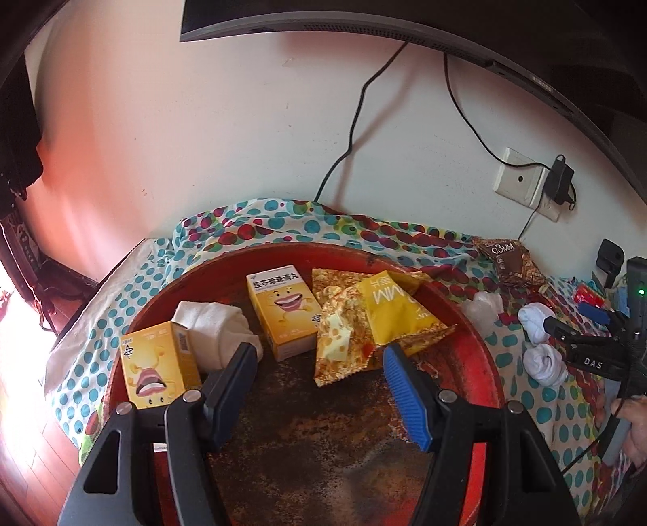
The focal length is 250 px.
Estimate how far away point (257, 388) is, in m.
0.183
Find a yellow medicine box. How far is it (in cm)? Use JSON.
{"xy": [288, 311], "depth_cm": 21.0}
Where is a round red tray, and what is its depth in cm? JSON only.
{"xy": [464, 362], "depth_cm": 20.2}
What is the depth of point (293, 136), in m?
0.352
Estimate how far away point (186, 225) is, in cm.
43.5
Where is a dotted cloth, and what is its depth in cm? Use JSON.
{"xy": [448, 256], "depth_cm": 35.3}
